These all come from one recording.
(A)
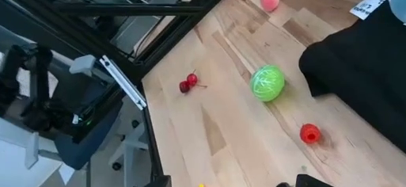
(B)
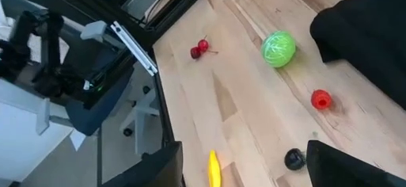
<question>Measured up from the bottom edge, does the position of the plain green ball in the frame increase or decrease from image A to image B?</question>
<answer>Increase.</answer>
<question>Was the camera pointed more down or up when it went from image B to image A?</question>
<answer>Up.</answer>
